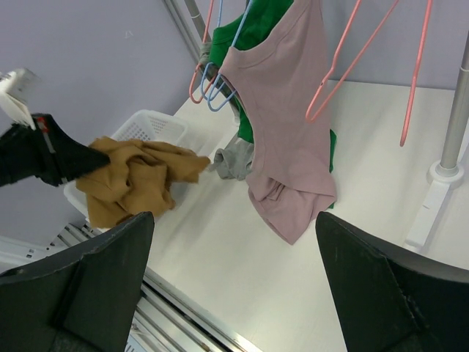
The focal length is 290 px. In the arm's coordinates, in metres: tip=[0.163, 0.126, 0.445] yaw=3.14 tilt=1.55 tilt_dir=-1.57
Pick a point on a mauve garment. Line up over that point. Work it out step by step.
Mauve garment: pixel (275, 76)
Spot straight below the gripper: (330, 345)
Gap right in the image: about 0.014 m, after correcting for the viewing angle (in raw pixels, the point is left of the landing spot)
Gap up in the image: about 0.367 m
Image right, in the arm's axes = (cos(yaw), sin(yaw)) = (cos(3.14), sin(3.14)) = (-1.000, 0.002)
Image up, in the arm's axes = (-sin(yaw), cos(yaw)) = (-0.002, -1.000)
Move = gap right * image right + gap up * image up = 0.014 * (-1.000, 0.002) + 0.367 * (-0.002, -1.000) = (-0.015, -0.367) m
New position = tip + move = (0.163, 0.126) + (-0.015, -0.367) = (0.148, -0.241) m
Length of the move = sqrt((-0.015)^2 + (-0.367)^2) = 0.367 m
Lined up before moving (within 0.02 m)? 0.367 >= 0.02, so no
